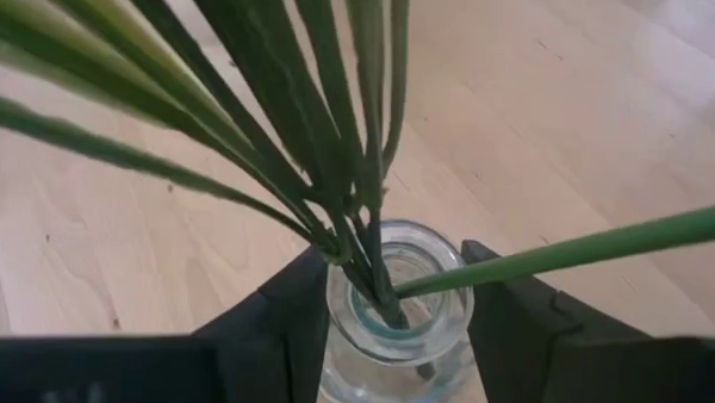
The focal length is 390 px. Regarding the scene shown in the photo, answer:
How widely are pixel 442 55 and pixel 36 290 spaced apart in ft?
0.888

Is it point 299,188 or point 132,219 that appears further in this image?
point 132,219

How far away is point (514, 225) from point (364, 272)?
13.7cm

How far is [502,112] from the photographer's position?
0.768 feet

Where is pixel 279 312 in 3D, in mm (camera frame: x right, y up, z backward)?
(-14, -19, -67)

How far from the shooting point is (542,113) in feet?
0.764

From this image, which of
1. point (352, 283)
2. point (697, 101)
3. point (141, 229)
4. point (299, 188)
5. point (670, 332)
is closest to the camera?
point (299, 188)

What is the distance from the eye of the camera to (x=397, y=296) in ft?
0.307

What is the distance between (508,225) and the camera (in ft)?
0.659

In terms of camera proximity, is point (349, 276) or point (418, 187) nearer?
point (349, 276)

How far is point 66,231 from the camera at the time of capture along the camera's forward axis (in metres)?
0.205

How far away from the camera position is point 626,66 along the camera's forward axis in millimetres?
248

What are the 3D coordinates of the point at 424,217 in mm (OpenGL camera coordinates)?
(35, -9, -204)

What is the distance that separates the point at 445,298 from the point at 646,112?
0.216m

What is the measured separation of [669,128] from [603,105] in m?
0.037

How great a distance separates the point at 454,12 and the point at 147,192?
23.7 cm

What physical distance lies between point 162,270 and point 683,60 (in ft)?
1.111

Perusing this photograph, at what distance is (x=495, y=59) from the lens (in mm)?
254

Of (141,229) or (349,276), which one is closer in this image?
(349,276)

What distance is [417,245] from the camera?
0.104 m

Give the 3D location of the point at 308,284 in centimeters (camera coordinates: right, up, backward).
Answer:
(-1.0, -1.7, -7.9)

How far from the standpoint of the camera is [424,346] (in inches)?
3.58

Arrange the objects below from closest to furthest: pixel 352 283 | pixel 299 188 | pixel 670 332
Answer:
pixel 299 188 → pixel 352 283 → pixel 670 332
